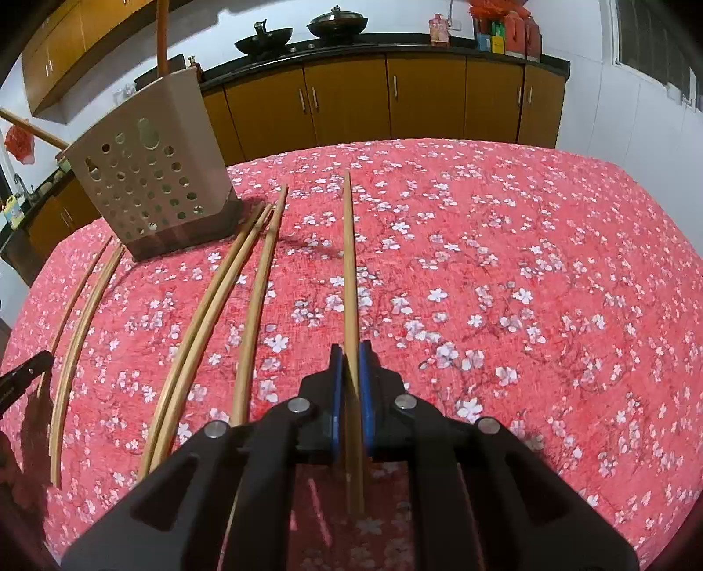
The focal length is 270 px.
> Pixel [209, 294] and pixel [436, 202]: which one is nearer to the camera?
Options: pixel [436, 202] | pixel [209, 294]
pixel [209, 294]
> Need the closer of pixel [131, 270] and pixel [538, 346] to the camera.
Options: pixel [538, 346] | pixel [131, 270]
pixel [538, 346]
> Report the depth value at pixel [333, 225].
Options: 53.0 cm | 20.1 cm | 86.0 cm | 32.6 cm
20.1 cm
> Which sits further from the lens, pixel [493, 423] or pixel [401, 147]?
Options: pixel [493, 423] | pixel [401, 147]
pixel [401, 147]
